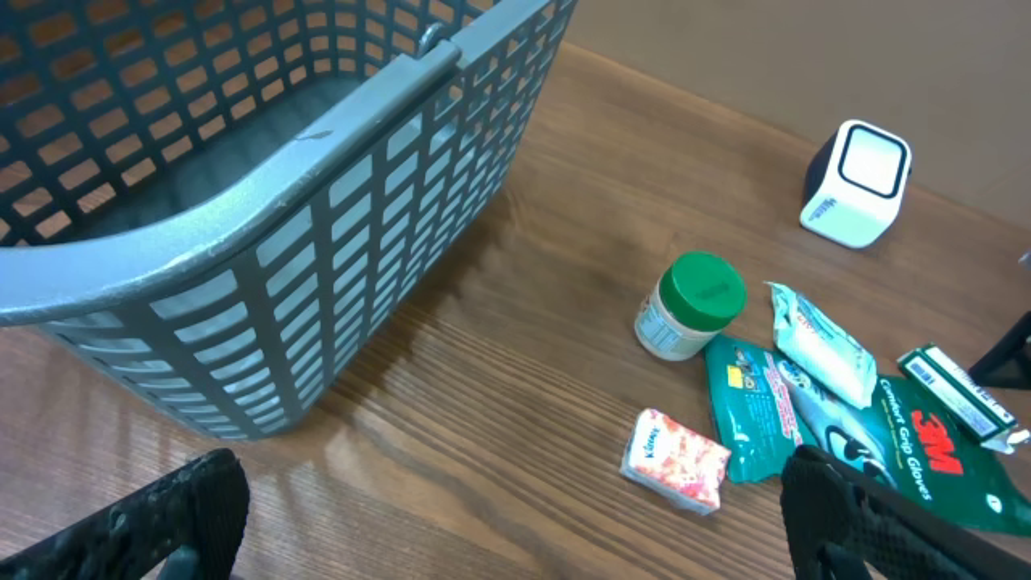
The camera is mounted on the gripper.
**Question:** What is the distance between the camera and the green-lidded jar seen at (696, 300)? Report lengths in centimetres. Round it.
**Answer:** 41 centimetres

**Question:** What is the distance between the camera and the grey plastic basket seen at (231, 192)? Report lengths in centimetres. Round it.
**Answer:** 14 centimetres

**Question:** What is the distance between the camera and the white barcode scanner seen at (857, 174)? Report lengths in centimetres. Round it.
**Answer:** 58 centimetres

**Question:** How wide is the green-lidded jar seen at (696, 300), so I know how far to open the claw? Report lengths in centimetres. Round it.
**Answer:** 6 centimetres

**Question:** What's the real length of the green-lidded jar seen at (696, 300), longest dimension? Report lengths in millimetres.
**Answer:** 100 millimetres

